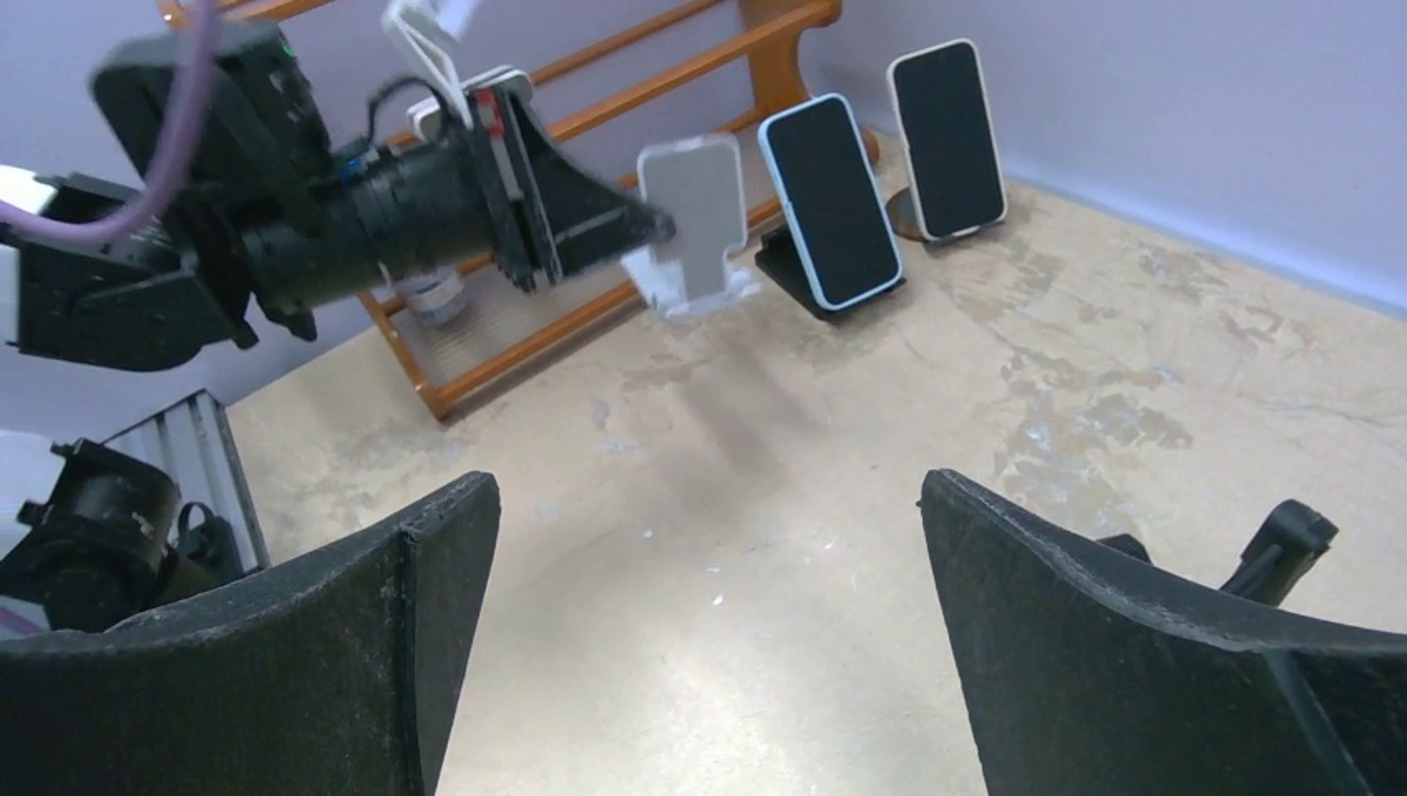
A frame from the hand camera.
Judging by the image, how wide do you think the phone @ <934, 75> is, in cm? Probably around 7.4 cm.
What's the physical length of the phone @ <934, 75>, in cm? I'd guess 14.9 cm.
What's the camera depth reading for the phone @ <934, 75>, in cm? Roughly 57.3 cm from the viewpoint.
